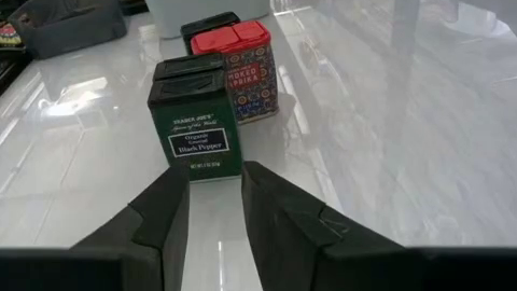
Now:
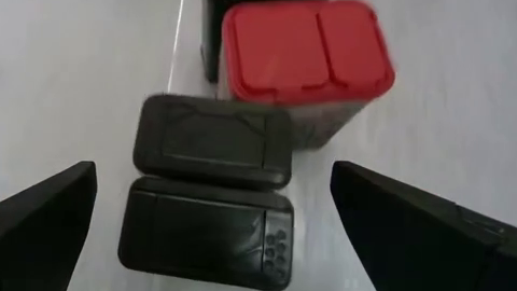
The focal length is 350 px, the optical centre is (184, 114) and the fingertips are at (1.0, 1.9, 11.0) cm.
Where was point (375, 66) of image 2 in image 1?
[259, 32]
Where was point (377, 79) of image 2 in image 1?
[261, 34]
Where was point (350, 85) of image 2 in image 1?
[249, 39]
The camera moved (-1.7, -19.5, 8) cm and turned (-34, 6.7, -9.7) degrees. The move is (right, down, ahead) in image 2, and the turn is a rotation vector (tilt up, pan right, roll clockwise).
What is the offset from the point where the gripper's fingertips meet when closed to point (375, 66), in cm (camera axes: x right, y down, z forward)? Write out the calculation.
Same point in image 1: (259, 32)
Lens distortion: small
With the camera's turn undone = (259, 32) rotated by (34, -6.7, 9.7) degrees = (277, -236)
Disparity in y = -236 − 66 = -302 px
Pixels from centre = -236 − 114 = -350 px
Depth = (focal length × move down − pixels from centre × move ahead) / disparity = (350 × (-19.5) − (-350) × 8) / (-302) = (-6825 − (-2800)) / (-302) = -4025 / (-302) = 13.3 cm
Right of the camera = (x − centre x) × depth / focal length = (375 − 184) × 13.3 / 350 = 7.3 cm
Down from the camera = (y − centre y) × depth / focal length = (66 − 114) × 13.3 / 350 = -1.8 cm
From the fingertips = (right, down, depth) − fingertips = (7.3, -1.8, 13.3) − (1.0, 1.9, 11.0) = (6.3, -3.7, 2.3) cm
Would closing now pinch that exact spot? no
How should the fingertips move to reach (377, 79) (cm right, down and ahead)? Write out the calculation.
Same point in image 1: (261, 34)
Lens distortion: small
With the camera's turn undone = (261, 34) rotated by (34, -6.7, 9.7) degrees = (279, -232)
Disparity in y = -232 − 79 = -311 px
Pixels from centre = -232 − 114 = -346 px
Depth = (focal length × move down − pixels from centre × move ahead) / disparity = (350 × (-19.5) − (-346) × 8) / (-311) = (-6825 − (-2768)) / (-311) = -4057 / (-311) = 13.0 cm
Right of the camera = (x − centre x) × depth / focal length = (377 − 184) × 13.0 / 350 = 7.2 cm
Down from the camera = (y − centre y) × depth / focal length = (79 − 114) × 13.0 / 350 = -1.3 cm
From the fingertips = (right, down, depth) − fingertips = (7.2, -1.3, 13.0) − (1.0, 1.9, 11.0) = (6.2, -3.2, 2.0) cm
Would closing now pinch that exact spot? no
